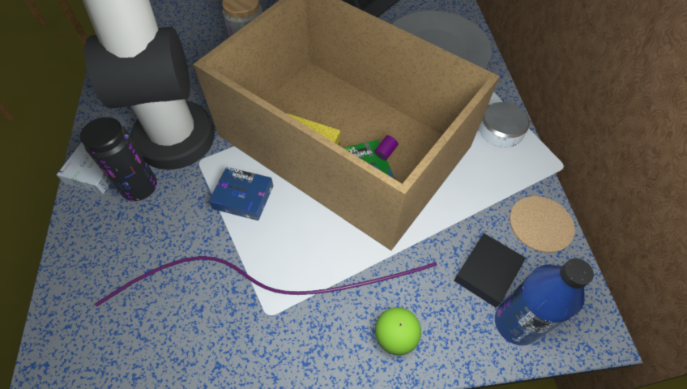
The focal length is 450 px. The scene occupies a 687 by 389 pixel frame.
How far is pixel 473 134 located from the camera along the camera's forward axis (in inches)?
29.92

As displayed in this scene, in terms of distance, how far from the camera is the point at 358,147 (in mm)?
767

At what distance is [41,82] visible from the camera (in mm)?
1738

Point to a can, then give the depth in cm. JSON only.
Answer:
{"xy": [504, 124], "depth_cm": 79.3}

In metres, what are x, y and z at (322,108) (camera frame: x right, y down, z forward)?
(-0.041, -0.165, 0.853)

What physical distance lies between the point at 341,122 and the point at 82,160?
452 millimetres

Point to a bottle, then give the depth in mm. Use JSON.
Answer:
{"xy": [544, 301], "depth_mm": 512}

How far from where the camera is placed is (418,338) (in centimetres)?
59.0

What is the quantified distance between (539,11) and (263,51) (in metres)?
0.697

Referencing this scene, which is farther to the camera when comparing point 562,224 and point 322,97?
point 322,97

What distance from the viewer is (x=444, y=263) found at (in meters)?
0.691

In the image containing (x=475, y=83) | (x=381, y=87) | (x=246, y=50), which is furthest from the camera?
(x=381, y=87)

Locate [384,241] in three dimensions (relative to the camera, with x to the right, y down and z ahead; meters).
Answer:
(0.063, 0.073, 0.692)

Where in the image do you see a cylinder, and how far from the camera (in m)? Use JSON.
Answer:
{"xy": [386, 147], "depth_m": 0.733}

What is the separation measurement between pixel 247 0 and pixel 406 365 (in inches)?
27.77

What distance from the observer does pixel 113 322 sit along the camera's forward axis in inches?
25.19

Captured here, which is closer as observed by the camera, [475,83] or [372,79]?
[475,83]

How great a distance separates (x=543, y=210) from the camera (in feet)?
2.422

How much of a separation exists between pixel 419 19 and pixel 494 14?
0.446 metres

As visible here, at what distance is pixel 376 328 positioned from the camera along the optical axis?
60.2cm
